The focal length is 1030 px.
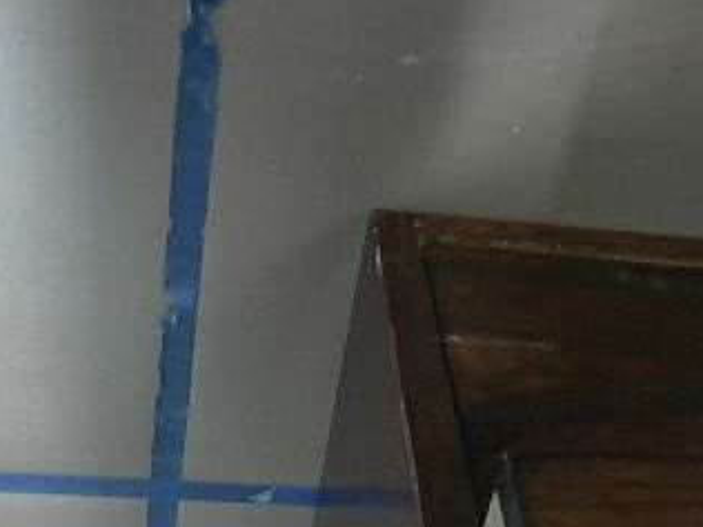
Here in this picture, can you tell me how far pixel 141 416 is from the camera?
0.329m

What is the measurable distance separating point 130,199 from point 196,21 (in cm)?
5.4

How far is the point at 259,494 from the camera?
35.4 cm

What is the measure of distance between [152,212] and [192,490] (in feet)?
0.364

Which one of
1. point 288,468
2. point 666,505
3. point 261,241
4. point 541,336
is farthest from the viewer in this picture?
point 288,468

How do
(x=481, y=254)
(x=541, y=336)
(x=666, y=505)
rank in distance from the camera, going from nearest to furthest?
(x=666, y=505) → (x=541, y=336) → (x=481, y=254)

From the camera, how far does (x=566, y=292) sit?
10.38 inches

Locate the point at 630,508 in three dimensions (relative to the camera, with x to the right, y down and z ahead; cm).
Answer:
(5.5, 4.8, 19.8)

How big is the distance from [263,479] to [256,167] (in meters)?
0.121

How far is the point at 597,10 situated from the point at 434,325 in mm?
90

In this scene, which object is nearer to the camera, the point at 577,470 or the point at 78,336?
the point at 577,470

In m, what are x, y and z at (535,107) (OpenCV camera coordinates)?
(0.049, -0.041, 0.274)

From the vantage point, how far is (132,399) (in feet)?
1.063

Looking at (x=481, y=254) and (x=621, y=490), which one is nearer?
(x=621, y=490)

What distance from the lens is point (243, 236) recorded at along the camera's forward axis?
29.1 cm

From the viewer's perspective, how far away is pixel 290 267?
0.982ft

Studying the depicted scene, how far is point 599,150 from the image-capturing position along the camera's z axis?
283 millimetres

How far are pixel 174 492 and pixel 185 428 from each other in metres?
0.031

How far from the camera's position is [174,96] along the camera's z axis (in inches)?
10.49

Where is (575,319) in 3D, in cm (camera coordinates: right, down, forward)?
(5.6, 1.4, 25.4)

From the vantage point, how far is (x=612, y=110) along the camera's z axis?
276 millimetres

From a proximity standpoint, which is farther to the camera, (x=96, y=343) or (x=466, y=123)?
(x=96, y=343)

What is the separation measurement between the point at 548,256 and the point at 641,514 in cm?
9.5
